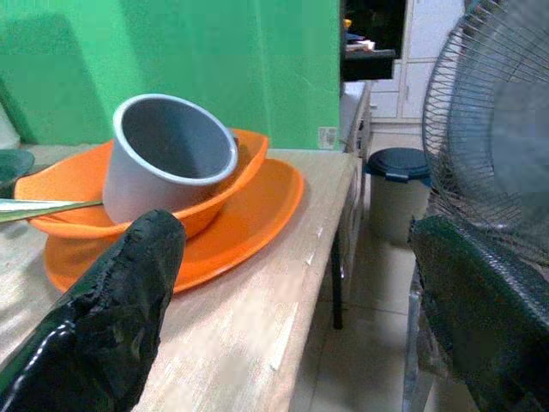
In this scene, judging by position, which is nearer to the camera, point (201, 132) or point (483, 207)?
point (201, 132)

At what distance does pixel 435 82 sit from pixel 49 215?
1.551ft

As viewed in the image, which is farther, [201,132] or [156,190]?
[201,132]

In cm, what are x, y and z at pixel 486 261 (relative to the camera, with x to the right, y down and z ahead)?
(4.2, 1.1, 6.9)

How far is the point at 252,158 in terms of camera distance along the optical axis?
0.910 feet

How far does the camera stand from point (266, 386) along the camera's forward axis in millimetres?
173

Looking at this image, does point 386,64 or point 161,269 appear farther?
point 386,64

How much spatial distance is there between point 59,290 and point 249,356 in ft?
0.494

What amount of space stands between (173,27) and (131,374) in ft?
1.349

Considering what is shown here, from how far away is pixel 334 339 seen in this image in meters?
0.869

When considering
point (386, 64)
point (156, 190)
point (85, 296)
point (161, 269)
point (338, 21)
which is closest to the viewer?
point (85, 296)

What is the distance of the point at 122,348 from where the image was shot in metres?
0.065

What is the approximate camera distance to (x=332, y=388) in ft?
2.578

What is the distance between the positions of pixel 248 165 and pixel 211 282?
0.305 ft

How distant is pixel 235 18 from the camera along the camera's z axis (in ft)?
1.200

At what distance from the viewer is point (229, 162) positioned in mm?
251

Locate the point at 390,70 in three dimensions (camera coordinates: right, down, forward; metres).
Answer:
(0.216, -0.251, 0.651)

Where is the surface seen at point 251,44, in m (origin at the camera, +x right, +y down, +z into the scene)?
(-0.026, -0.173, 0.373)

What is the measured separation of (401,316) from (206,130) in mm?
812

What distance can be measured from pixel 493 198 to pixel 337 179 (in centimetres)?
30.1

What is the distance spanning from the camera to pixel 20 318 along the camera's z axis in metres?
0.225

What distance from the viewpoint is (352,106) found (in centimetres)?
52.0

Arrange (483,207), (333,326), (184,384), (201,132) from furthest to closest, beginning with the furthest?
(333,326) → (483,207) → (201,132) → (184,384)
